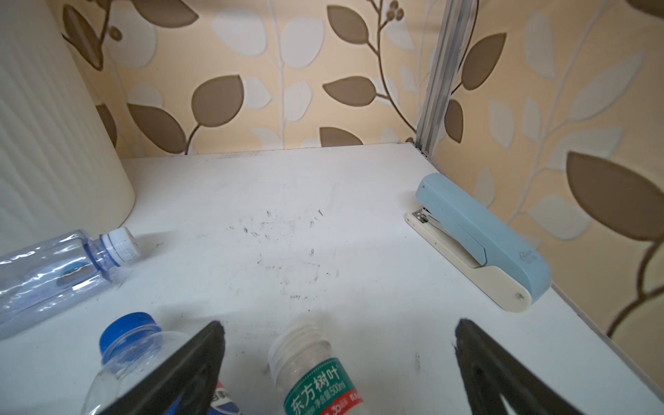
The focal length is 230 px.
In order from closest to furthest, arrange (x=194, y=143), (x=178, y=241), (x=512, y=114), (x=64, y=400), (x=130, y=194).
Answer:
(x=64, y=400)
(x=178, y=241)
(x=130, y=194)
(x=512, y=114)
(x=194, y=143)

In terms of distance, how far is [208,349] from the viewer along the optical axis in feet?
0.281

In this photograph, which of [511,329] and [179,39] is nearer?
[511,329]

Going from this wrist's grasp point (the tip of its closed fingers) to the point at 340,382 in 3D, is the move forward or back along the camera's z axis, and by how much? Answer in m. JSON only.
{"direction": "forward", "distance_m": 0.040}

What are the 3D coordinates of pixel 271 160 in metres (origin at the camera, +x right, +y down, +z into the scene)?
(-0.123, -0.075, 0.435)

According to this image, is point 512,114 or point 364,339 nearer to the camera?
point 364,339

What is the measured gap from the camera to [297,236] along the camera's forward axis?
291mm

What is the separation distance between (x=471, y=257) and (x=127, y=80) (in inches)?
22.30

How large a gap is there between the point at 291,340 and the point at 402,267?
14.7 cm

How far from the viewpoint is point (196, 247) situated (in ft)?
0.894

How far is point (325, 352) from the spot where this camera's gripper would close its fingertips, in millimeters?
71

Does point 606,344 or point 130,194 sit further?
point 130,194

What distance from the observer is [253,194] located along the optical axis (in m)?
0.357

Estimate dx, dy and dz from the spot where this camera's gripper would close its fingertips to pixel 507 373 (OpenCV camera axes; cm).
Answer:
(4.8, -0.5, -2.8)

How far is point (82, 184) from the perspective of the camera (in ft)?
0.796

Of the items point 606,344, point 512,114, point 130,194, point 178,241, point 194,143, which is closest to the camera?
point 606,344

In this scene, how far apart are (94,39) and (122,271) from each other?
0.350m

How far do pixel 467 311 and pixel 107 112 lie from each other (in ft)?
1.976

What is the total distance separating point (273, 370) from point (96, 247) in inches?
7.89

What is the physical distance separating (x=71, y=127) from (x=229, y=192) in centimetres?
17.0

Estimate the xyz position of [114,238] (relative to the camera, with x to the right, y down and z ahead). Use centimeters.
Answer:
(-21.3, 3.2, 22.1)

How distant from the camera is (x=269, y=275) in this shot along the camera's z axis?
0.810ft

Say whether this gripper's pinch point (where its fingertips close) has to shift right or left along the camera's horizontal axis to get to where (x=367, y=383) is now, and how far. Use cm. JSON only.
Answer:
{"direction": "right", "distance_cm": 2.2}

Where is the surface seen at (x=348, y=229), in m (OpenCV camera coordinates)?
(0.014, 0.032, 0.303)

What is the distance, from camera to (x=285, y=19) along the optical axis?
0.386 m

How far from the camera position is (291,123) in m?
0.475

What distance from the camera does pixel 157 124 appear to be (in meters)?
0.423
